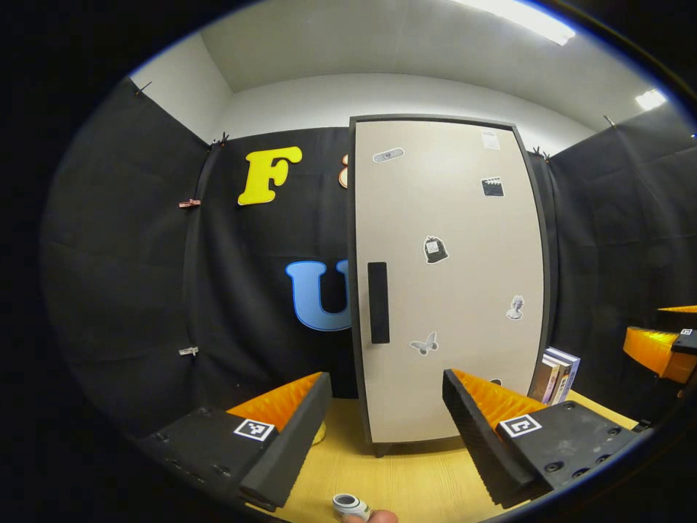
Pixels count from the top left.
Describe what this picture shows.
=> A fisheye view shows black and orange gripper jaws in front of a beige-doored cabinet decorated with stickers, on a light wooden surface with dark curtains and large colourful letters behind it.
How long would a straight line from the spot at pixel (202, 208) to the spot at pixel (282, 173) be? I need it in cm.
=> 40.4 cm.
camera to the tall cabinet seen at (446, 276) distance pls
I need it in cm.
=> 36.2 cm.
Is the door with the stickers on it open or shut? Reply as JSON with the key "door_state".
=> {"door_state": "shut"}
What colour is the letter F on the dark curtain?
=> The letter F is yellow.
Determine whether the spot at pixel (202, 208) is positioned at a distance of less than 200 cm from the camera.
=> Yes.
